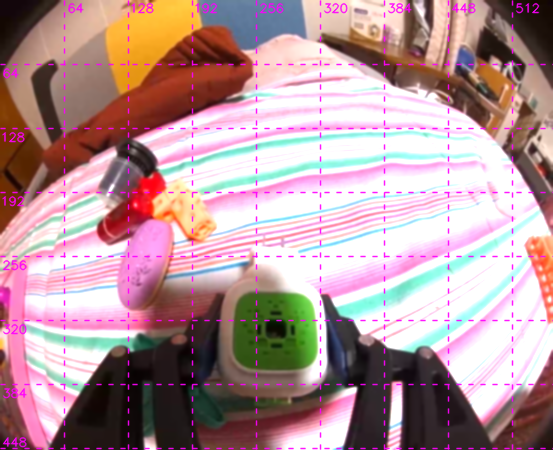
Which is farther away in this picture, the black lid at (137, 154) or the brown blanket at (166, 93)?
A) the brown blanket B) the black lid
A) the brown blanket
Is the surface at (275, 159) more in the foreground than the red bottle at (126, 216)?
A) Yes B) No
B) No
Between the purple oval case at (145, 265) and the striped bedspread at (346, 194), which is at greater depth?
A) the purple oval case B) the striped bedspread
B) the striped bedspread
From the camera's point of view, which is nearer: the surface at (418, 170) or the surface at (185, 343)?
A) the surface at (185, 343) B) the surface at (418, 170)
A) the surface at (185, 343)
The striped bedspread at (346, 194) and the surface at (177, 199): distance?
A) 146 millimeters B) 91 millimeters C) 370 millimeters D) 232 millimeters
A) 146 millimeters
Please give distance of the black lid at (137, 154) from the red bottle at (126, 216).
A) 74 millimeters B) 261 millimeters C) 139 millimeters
A) 74 millimeters
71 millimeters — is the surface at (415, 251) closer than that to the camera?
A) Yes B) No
B) No
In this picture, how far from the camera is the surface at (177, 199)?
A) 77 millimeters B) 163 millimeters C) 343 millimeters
B) 163 millimeters
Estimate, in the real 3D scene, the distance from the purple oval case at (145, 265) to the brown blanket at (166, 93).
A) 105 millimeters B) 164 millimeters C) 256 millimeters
C) 256 millimeters
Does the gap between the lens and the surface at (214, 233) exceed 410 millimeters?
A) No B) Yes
A) No
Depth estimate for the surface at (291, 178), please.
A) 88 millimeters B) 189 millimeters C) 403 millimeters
B) 189 millimeters
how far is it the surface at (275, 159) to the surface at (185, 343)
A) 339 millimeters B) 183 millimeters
B) 183 millimeters
